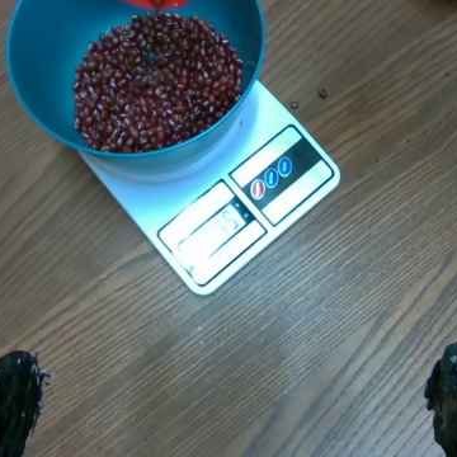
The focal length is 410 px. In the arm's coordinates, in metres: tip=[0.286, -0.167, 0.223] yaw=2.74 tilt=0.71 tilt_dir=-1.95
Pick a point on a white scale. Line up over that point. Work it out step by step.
White scale: at (215, 205)
Going straight down, the gripper lands at: (243, 347)
Offset right in the image ≈ -0.023 m
Offset up in the image ≈ 0.109 m
Image right, in the arm's axes = (cos(yaw), sin(yaw)) = (cos(2.74), sin(2.74)) = (-0.920, 0.391)
Image up, in the arm's axes = (-sin(yaw), cos(yaw)) = (-0.391, -0.920)
Move = offset right × image right + offset up × image up = -0.023 × (-0.920, 0.391) + 0.109 × (-0.391, -0.920) = (-0.021, -0.109) m
Goal = tip + move = (0.286, -0.167) + (-0.021, -0.109) = (0.265, -0.276) m
Length of the move = √((-0.021)² + (-0.109)²) = 0.111 m
Lined up before moving (within 0.02 m)? 0.111 ≥ 0.02, so no
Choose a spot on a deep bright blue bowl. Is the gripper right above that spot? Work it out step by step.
Deep bright blue bowl: at (56, 26)
Going straight down, the gripper lands at: (243, 347)
Offset right in the image ≈ -0.137 m
Offset up in the image ≈ 0.226 m
Image right, in the arm's axes = (cos(yaw), sin(yaw)) = (cos(2.74), sin(2.74)) = (-0.920, 0.391)
Image up, in the arm's axes = (-sin(yaw), cos(yaw)) = (-0.391, -0.920)
Move = offset right × image right + offset up × image up = -0.137 × (-0.920, 0.391) + 0.226 × (-0.391, -0.920) = (0.038, -0.261) m
Goal = tip + move = (0.286, -0.167) + (0.038, -0.261) = (0.324, -0.428) m
Length of the move = √(0.038² + (-0.261)²) = 0.264 m
Lined up (within 0.02 m)? 0.264 ≥ 0.02, so no
